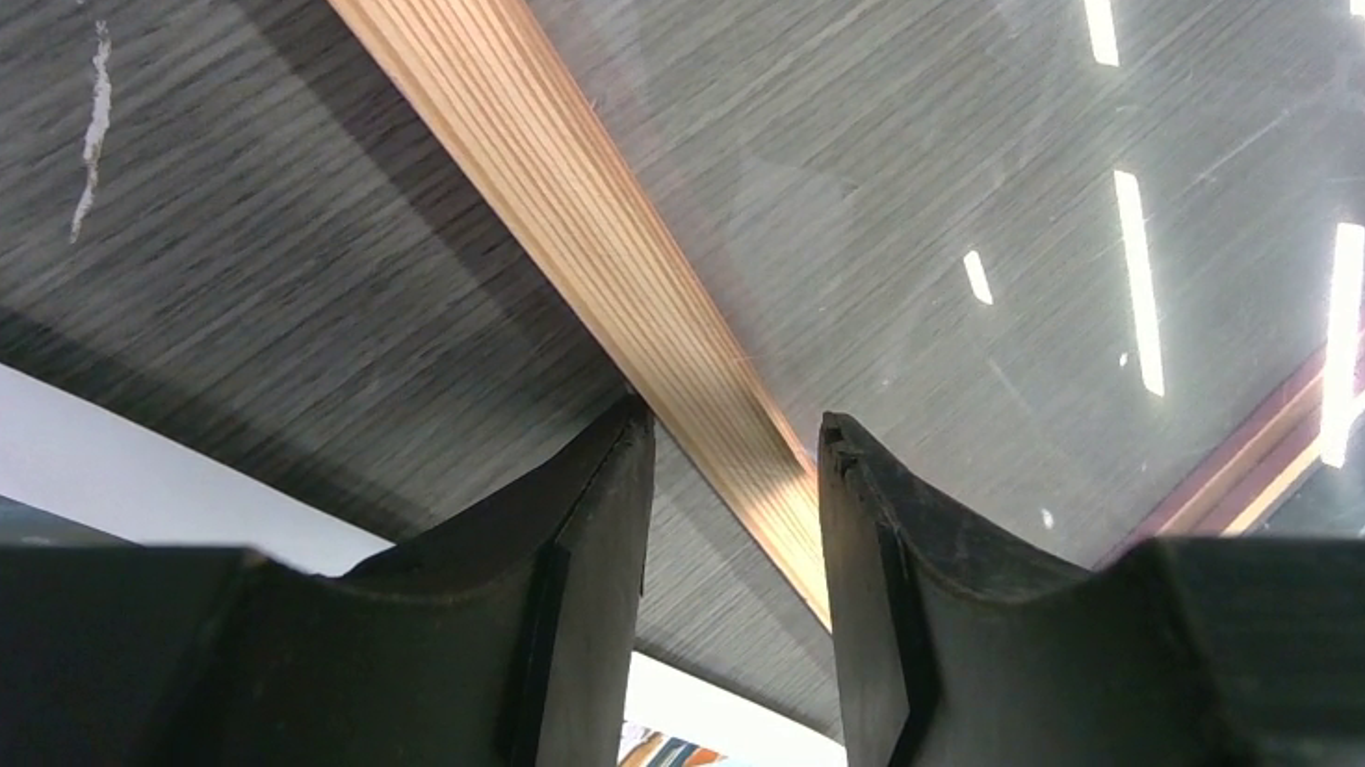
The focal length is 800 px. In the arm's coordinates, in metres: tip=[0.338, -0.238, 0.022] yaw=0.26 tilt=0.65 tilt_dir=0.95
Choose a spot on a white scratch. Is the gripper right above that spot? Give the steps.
White scratch: pixel (97, 116)
Going straight down, the gripper lands at: (727, 422)
Error right in the image: about -0.078 m
Error up in the image: about 0.063 m
Image right, in the arm's axes = (cos(yaw), sin(yaw)) = (cos(0.26), sin(0.26)) = (0.966, 0.257)
Image up, in the arm's axes = (-sin(yaw), cos(yaw)) = (-0.257, 0.966)
Move = error right * image right + error up * image up = -0.078 * (0.966, 0.257) + 0.063 * (-0.257, 0.966) = (-0.092, 0.041) m
New position = tip + move = (0.338, -0.238) + (-0.092, 0.041) = (0.246, -0.197) m
Length of the move = sqrt((-0.092)^2 + 0.041^2) = 0.101 m
Lined up (within 0.02 m)? 0.101 >= 0.02, so no
